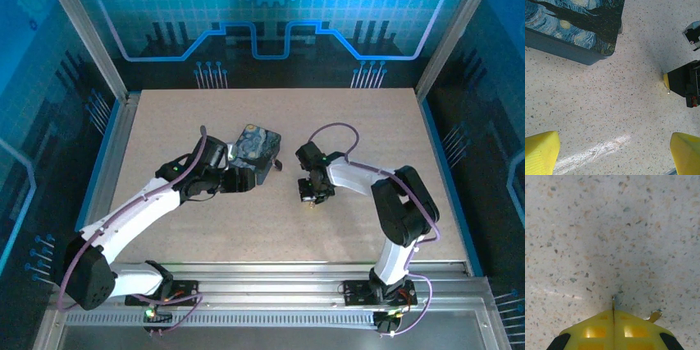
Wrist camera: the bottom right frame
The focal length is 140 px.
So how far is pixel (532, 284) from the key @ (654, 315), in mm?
Approximately 86 millimeters.
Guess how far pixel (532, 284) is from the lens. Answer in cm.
Estimated at 9.7 centimeters.
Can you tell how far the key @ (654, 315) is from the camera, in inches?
Roughly 3.8 inches.
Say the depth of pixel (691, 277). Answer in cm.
It's 8.9 centimeters away.
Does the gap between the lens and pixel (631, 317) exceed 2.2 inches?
yes
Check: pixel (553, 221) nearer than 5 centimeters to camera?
no
